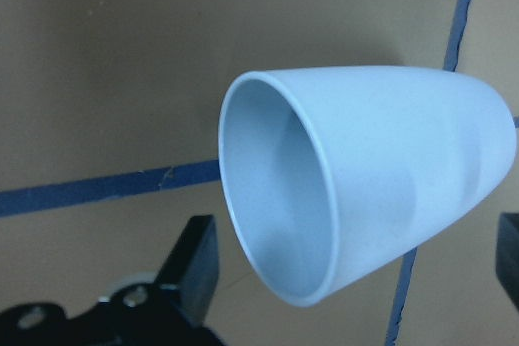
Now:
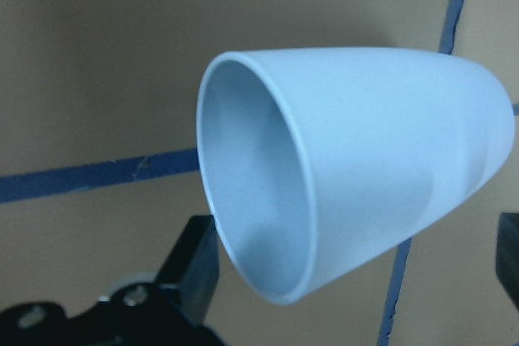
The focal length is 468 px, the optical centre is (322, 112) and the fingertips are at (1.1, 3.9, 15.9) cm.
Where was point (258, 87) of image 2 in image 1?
[280, 104]
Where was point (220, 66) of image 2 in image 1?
[244, 84]
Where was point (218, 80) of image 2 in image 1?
[240, 97]
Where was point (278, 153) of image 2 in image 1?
[294, 164]
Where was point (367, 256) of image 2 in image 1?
[382, 261]
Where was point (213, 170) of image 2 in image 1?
[233, 180]
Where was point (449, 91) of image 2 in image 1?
[454, 108]
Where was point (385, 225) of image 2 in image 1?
[398, 232]
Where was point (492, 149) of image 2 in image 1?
[494, 161]
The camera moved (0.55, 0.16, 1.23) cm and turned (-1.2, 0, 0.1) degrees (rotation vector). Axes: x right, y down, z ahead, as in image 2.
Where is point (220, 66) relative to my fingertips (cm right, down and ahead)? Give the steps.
Match in image 1: (244, 84)
Lens distortion: small
Corrected for the turn = (244, 84) rotated by (1.2, 0, -0.1) degrees = (244, 74)
Shift in x = 244 − 220 = 24 px
Pixels from centre = 244 − 322 = -78 px
Depth = (focal length × move right − pixels from centre × move ahead) / shift = (468 × 0.55 − (-78) × 1.23) / 24 = (257.4 − (-95.94)) / 24 = 353.34 / 24 = 14.7 cm
Right of the camera = (x − centre x) × depth / focal length = (220 − 322) × 14.7 / 468 = -3.2 cm
Down from the camera = (y − centre y) × depth / focal length = (66 − 112) × 14.7 / 468 = -1.4 cm
From the fingertips = (right, down, depth) − fingertips = (-3.2, -1.4, 14.7) − (1.1, 3.9, 15.9) = (-4.3, -5.3, -1.2) cm
If I closed now, would that point be between the fingertips? no
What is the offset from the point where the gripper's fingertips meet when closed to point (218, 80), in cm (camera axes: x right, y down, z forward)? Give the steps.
Match in image 1: (240, 97)
Lens distortion: small
Corrected for the turn = (240, 97) rotated by (1.2, 0, -0.1) degrees = (240, 87)
Shift in x = 240 − 218 = 22 px
Pixels from centre = 240 − 322 = -82 px
Depth = (focal length × move right − pixels from centre × move ahead) / shift = (468 × 0.55 − (-82) × 1.23) / 22 = (257.4 − (-100.86)) / 22 = 358.26 / 22 = 16.3 cm
Right of the camera = (x − centre x) × depth / focal length = (218 − 322) × 16.3 / 468 = -3.6 cm
Down from the camera = (y − centre y) × depth / focal length = (80 − 112) × 16.3 / 468 = -1.1 cm
From the fingertips = (right, down, depth) − fingertips = (-3.6, -1.1, 16.3) − (1.1, 3.9, 15.9) = (-4.7, -5.0, 0.4) cm
If I closed now, would that point be between the fingertips? no
